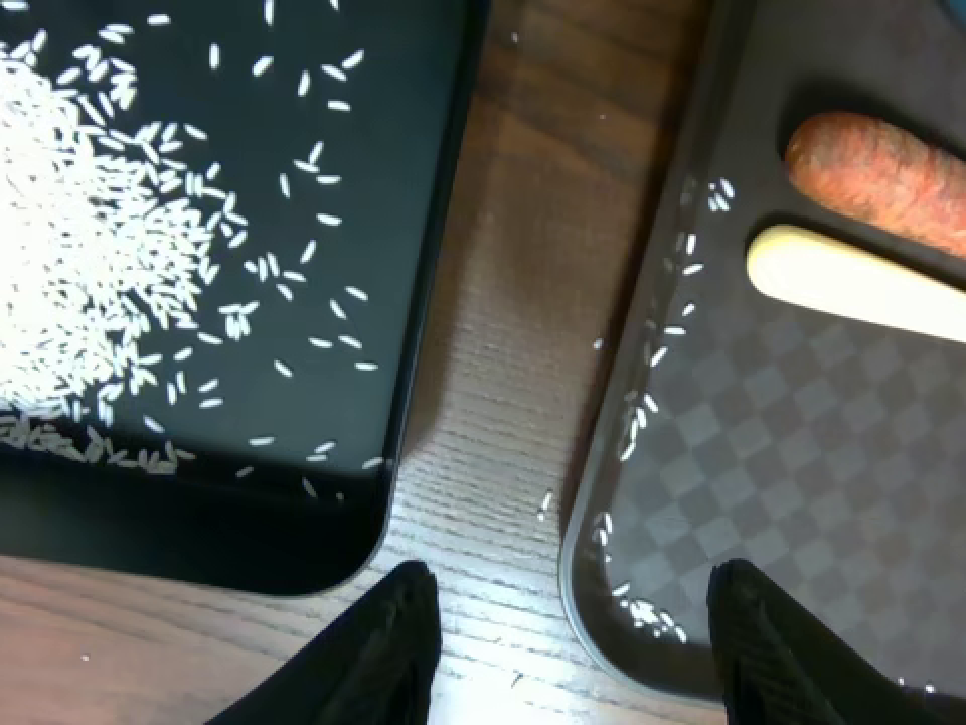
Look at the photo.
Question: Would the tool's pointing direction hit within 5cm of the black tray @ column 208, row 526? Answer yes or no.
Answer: no

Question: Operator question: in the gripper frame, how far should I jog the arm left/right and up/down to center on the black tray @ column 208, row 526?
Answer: left by 10.4cm / down by 5.3cm

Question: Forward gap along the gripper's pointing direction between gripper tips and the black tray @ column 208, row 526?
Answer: ~7.8cm

